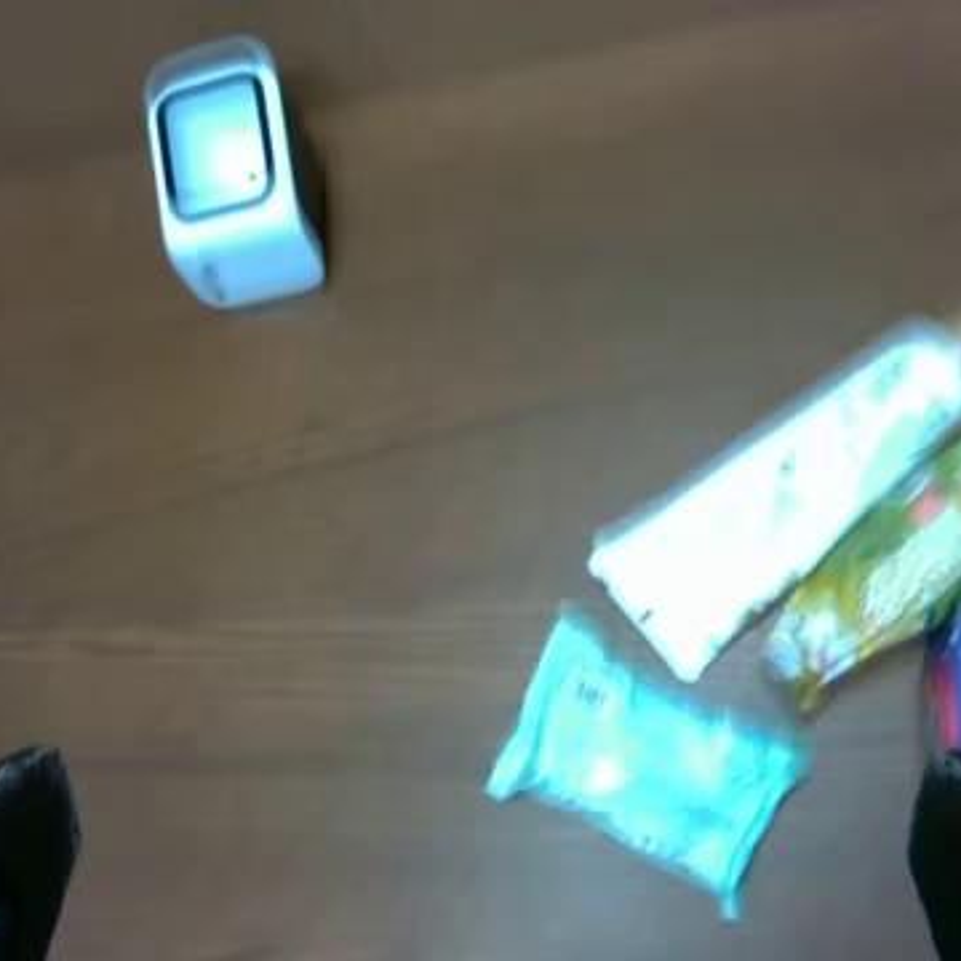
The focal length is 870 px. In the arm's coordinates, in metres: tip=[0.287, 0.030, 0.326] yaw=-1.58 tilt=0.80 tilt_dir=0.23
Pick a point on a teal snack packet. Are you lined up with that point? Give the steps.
Teal snack packet: pixel (676, 775)
Where the gripper would land if lowered straight down: (661, 787)
Offset right in the image ≈ 0.007 m
Offset up in the image ≈ 0.005 m
Image right, in the arm's axes = (cos(yaw), sin(yaw)) = (cos(-1.58), sin(-1.58)) = (-0.009, -1.000)
Image up, in the arm's axes = (-sin(yaw), cos(yaw)) = (1.000, -0.009)
Move = offset right · image right + offset up · image up = 0.007 · (-0.009, -1.000) + 0.005 · (1.000, -0.009) = (0.005, -0.007) m
Goal = tip + move = (0.287, 0.030) + (0.005, -0.007) = (0.292, 0.023) m
Length of the move = √(0.005² + (-0.007)²) = 0.009 m
Lined up (within 0.02 m)? 0.009 < 0.02, so yes
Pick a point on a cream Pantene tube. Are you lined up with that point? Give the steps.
Cream Pantene tube: pixel (695, 561)
Where the gripper would land if lowered straight down: (661, 787)
Offset right in the image ≈ 0.022 m
Offset up in the image ≈ 0.101 m
Image right, in the arm's axes = (cos(yaw), sin(yaw)) = (cos(-1.58), sin(-1.58)) = (-0.009, -1.000)
Image up, in the arm's axes = (-sin(yaw), cos(yaw)) = (1.000, -0.009)
Move = offset right · image right + offset up · image up = 0.022 · (-0.009, -1.000) + 0.101 · (1.000, -0.009) = (0.101, -0.023) m
Goal = tip + move = (0.287, 0.030) + (0.101, -0.023) = (0.388, 0.007) m
Length of the move = √(0.101² + (-0.023)²) = 0.104 m
Lined up (within 0.02 m)? 0.104 ≥ 0.02, so no
